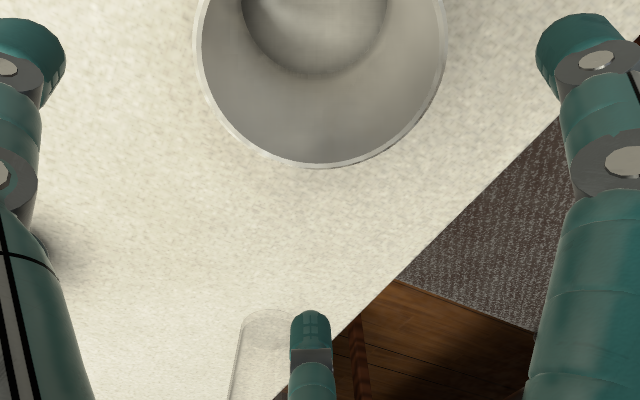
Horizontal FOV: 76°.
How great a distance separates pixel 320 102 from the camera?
0.210m

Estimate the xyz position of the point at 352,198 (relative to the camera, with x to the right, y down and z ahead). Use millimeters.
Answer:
(24, -1, 302)

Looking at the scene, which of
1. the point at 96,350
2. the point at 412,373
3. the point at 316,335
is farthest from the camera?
the point at 412,373

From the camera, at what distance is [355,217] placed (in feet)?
1.027

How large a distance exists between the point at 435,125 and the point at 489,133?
3.8 cm

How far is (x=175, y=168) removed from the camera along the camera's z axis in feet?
0.918

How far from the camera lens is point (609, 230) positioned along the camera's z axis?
6.0 centimetres

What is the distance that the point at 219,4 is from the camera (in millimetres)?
155

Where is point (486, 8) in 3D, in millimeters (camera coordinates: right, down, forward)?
(91, -104, 223)

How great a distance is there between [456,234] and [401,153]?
1.540ft

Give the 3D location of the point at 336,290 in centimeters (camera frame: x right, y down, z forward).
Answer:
(1.5, 8.1, 36.6)

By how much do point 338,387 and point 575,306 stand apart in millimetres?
2160

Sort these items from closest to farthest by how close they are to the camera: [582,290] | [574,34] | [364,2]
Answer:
1. [582,290]
2. [574,34]
3. [364,2]

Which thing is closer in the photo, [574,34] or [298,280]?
[574,34]

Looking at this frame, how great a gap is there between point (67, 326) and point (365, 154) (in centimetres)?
12.6

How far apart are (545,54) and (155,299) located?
35.3cm

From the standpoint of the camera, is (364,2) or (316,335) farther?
(364,2)

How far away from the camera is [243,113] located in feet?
0.556

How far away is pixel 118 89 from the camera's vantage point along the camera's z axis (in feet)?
0.800

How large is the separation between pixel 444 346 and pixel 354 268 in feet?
5.494

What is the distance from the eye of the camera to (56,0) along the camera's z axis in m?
0.213

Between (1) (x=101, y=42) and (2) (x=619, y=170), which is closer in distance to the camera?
(2) (x=619, y=170)

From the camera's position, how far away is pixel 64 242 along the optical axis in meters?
0.318
